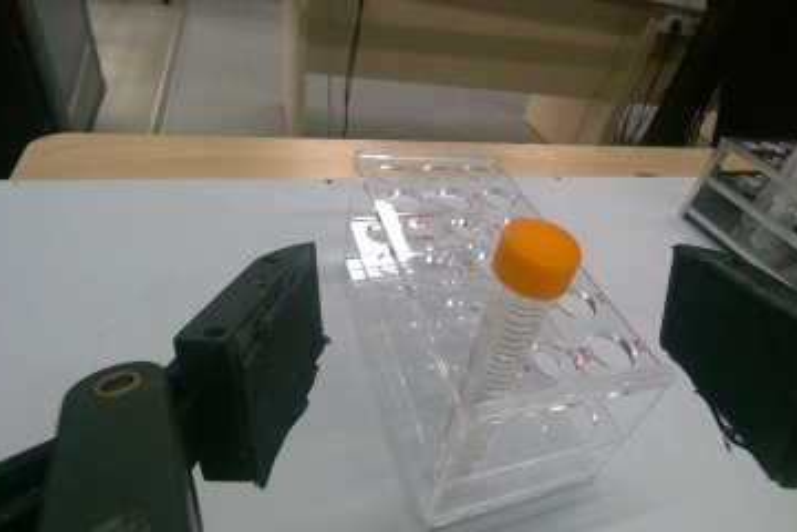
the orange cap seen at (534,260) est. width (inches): 0.8
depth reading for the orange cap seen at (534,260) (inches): 4.5
